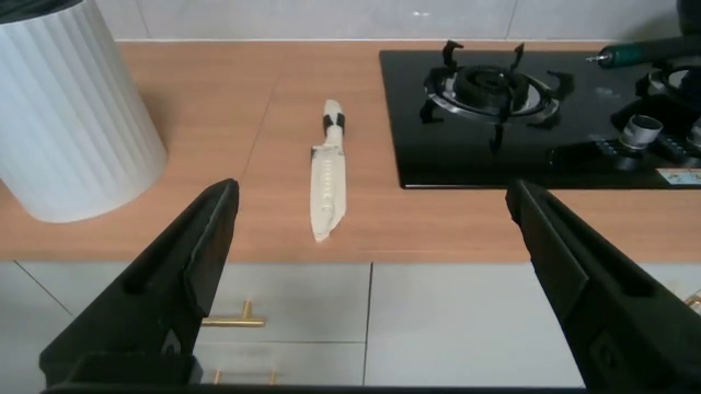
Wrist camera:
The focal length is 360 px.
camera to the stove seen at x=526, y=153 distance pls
49.0 centimeters.
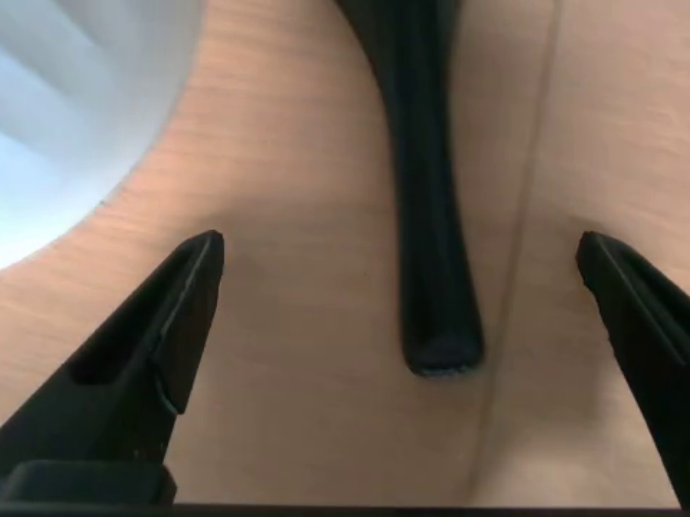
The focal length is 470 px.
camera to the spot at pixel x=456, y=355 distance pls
13.4 centimeters.
